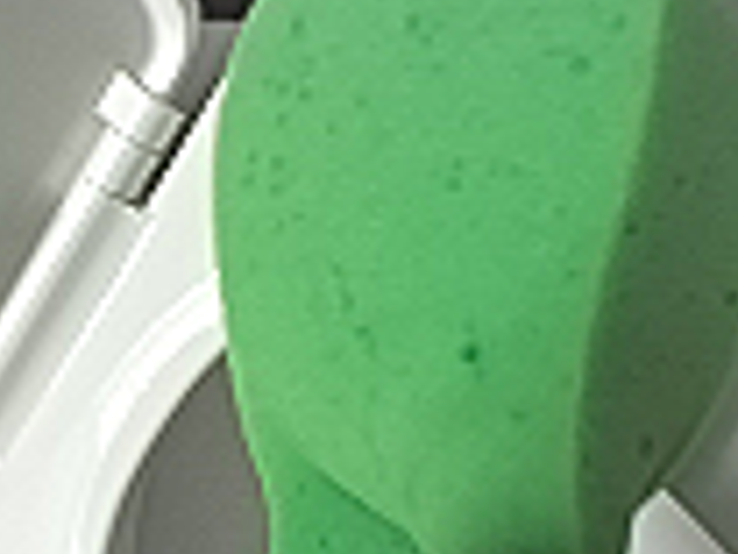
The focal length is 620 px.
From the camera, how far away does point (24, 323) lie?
0.858 ft

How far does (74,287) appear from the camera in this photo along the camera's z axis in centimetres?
26.2

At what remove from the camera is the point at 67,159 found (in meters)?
0.261

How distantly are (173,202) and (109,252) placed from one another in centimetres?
3.4

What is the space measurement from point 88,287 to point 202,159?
0.072 m

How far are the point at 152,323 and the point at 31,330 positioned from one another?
52 millimetres

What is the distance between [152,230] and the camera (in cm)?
26.0

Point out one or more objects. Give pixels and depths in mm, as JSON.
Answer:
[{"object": "hinge", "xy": [138, 117], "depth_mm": 256}]

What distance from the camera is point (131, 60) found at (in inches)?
10.15

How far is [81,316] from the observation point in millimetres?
265

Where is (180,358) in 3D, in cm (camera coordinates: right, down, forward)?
(-7.5, 3.3, 25.1)

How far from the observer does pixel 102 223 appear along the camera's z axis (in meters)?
0.259

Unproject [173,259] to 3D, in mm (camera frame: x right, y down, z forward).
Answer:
(-79, -7, 256)

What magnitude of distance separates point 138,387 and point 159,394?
0.010 metres

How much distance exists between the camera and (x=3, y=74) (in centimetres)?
23.8
